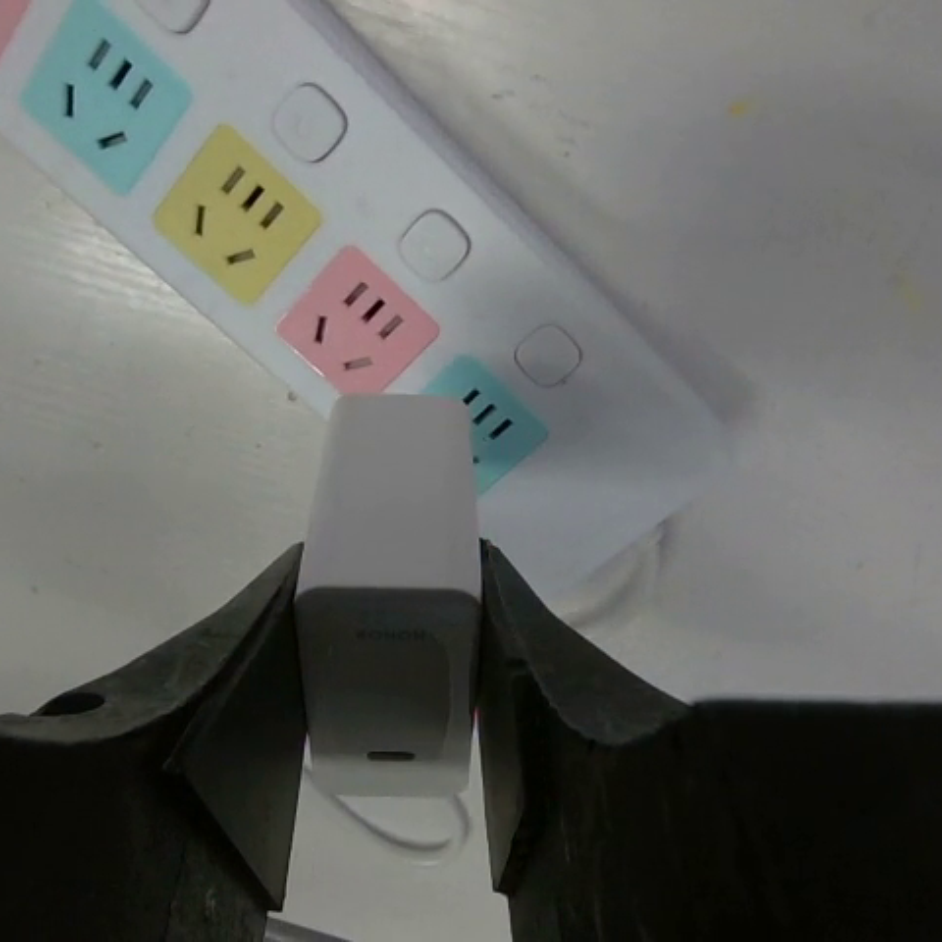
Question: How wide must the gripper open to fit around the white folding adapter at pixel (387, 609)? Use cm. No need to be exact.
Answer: 3 centimeters

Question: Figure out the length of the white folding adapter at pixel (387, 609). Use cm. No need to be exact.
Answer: 8 centimeters

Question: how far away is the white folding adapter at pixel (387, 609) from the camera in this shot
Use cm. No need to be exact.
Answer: 12 centimeters

